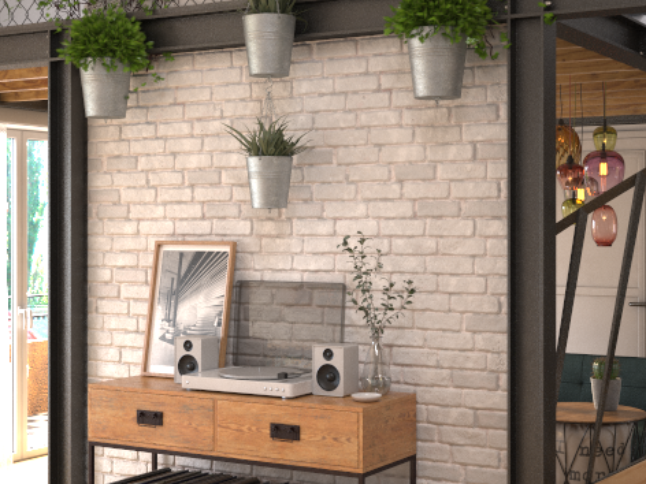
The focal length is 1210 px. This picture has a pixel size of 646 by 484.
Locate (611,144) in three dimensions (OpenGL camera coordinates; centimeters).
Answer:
(157, 53, -662)

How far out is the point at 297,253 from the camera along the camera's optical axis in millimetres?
4933

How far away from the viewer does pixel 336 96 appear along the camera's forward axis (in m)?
4.83

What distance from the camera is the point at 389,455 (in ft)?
14.6

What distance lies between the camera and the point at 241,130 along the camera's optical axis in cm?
507

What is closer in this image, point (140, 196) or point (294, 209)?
point (294, 209)

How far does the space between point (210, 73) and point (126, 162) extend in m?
0.58

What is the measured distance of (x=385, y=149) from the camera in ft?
15.5

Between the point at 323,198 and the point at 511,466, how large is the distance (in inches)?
50.7

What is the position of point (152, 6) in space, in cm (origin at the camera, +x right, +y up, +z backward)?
(-74, 103, -524)

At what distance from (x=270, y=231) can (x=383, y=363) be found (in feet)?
2.61

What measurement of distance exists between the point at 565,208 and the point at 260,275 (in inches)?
88.3

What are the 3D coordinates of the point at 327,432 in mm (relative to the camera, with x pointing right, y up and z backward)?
(17, -681, -4342)

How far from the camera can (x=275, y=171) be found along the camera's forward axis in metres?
4.71

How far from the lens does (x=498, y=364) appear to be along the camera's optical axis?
4497 mm

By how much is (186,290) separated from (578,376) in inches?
136

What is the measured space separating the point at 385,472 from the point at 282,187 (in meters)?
1.18

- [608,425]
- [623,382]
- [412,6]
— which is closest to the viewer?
[412,6]

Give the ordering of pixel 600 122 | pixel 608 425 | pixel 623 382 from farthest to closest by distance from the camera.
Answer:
pixel 600 122
pixel 623 382
pixel 608 425

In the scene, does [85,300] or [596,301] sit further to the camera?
[596,301]

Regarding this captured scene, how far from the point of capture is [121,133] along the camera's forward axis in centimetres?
540

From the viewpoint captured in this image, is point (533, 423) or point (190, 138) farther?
point (190, 138)

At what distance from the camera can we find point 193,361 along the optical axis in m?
4.89
